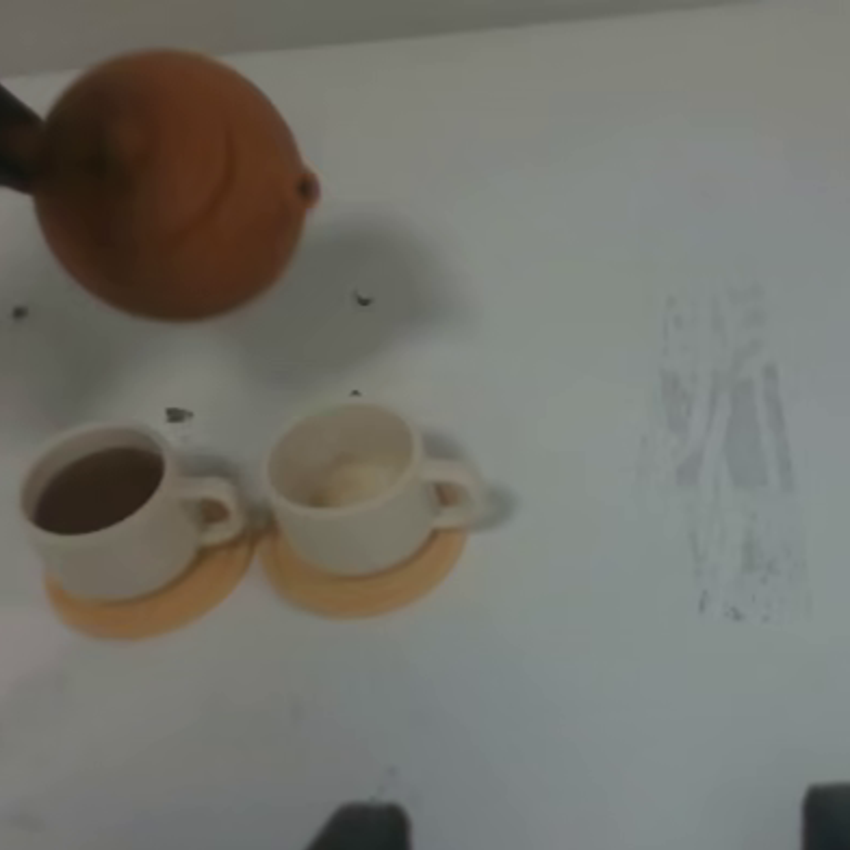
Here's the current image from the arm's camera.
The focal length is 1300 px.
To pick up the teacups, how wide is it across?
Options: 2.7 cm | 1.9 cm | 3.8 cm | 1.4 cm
3.8 cm
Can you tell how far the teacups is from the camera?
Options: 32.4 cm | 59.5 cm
32.4 cm
